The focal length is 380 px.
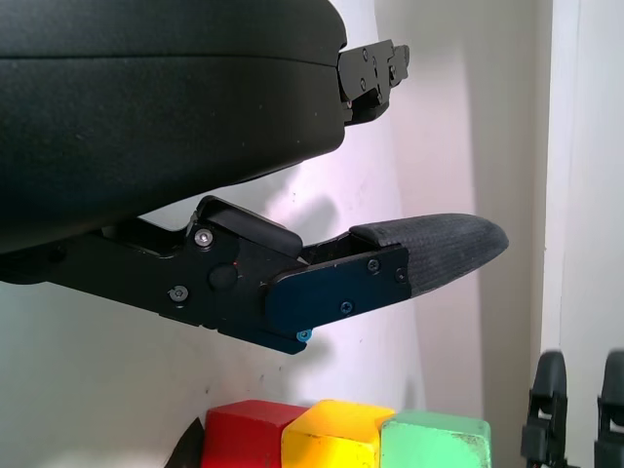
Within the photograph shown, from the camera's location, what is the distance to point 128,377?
0.572 feet

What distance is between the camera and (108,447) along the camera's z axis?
0.540 feet

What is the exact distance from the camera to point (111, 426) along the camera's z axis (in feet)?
0.547

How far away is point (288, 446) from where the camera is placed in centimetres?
20.0

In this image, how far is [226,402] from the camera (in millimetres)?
238

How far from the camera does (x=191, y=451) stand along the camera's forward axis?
207 mm

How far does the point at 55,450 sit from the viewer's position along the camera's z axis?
14.6 cm

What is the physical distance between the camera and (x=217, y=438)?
0.698 ft

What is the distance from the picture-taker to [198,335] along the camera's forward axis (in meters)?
0.218
